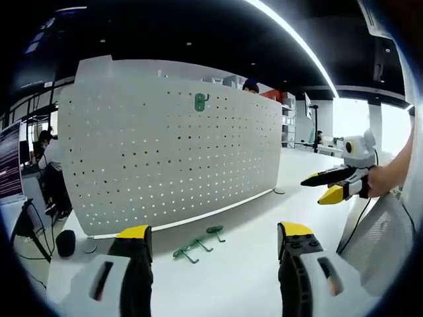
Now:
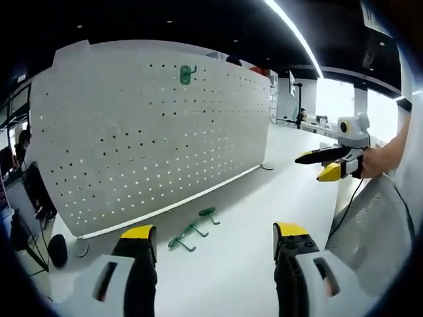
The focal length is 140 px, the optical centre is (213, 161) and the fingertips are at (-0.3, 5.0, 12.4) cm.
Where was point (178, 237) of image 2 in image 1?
[184, 249]
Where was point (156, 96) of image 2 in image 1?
[172, 120]
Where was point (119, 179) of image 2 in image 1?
[135, 191]
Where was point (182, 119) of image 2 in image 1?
[196, 142]
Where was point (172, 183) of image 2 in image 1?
[184, 201]
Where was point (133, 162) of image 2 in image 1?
[150, 177]
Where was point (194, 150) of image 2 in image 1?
[207, 172]
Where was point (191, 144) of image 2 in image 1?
[204, 167]
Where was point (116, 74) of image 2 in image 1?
[137, 97]
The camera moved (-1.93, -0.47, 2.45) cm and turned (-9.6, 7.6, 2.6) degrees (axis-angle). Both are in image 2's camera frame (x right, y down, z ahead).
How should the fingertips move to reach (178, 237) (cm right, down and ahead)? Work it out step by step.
Match in image 1: (184, 249)
Lens distortion: too large to triangulate
Depth ≈ 24.4 cm
Right of the camera ≈ -6.9 cm
Down from the camera ≈ 15.2 cm
From the fingertips = (right, down, depth) − fingertips = (-6.9, 15.2, 24.4) − (-0.3, 5.0, 12.4) = (-6.6, 10.2, 12.0) cm
Would the fingertips close on that exact spot? no
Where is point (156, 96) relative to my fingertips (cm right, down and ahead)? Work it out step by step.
Match in image 1: (172, 120)
Lens distortion: too large to triangulate
Depth ≈ 23.3 cm
Right of the camera ≈ -11.0 cm
Down from the camera ≈ -12.4 cm
From the fingertips = (right, down, depth) − fingertips = (-11.0, -12.4, 23.3) − (-0.3, 5.0, 12.4) = (-10.7, -17.4, 10.9) cm
Would the fingertips close on that exact spot? no
